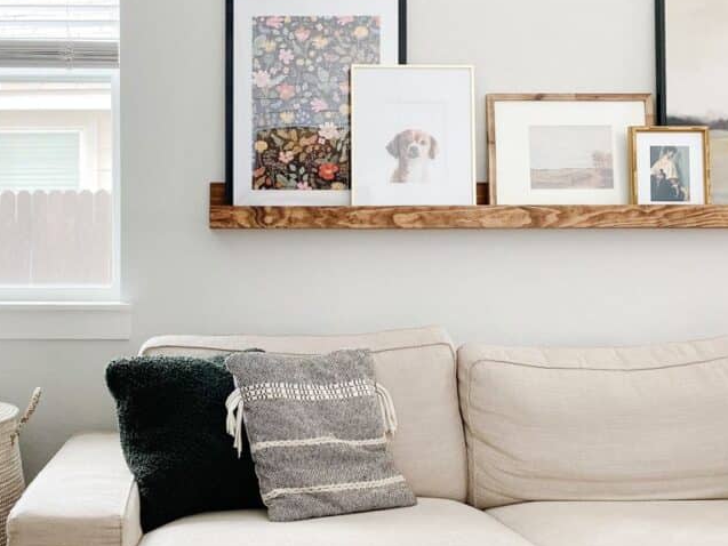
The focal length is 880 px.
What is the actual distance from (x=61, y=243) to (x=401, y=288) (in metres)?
1.05

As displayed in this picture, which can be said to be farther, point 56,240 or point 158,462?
point 56,240

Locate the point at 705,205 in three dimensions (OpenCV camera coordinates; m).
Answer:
(0.97, -0.19, 2.60)

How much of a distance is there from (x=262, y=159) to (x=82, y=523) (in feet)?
4.12

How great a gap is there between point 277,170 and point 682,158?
3.85 feet

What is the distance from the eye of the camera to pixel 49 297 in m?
2.63

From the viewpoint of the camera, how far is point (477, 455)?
2270 millimetres

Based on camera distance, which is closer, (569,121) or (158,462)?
(158,462)

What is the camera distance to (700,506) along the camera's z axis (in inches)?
84.9

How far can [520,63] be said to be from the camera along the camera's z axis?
2673 millimetres

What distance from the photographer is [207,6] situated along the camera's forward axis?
2.62 m

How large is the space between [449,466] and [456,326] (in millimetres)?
524

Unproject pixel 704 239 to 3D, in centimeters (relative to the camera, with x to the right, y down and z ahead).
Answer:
(100, -10, 269)

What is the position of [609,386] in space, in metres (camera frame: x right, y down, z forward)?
(0.63, 0.29, 2.30)

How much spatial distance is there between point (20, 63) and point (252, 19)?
2.33ft

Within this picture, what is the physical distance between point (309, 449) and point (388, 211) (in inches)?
32.5

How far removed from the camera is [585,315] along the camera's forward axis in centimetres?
267

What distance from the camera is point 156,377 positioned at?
1988 millimetres

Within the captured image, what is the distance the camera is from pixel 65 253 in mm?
2655

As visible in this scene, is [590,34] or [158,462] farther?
[590,34]

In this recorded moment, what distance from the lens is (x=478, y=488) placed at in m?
2.26
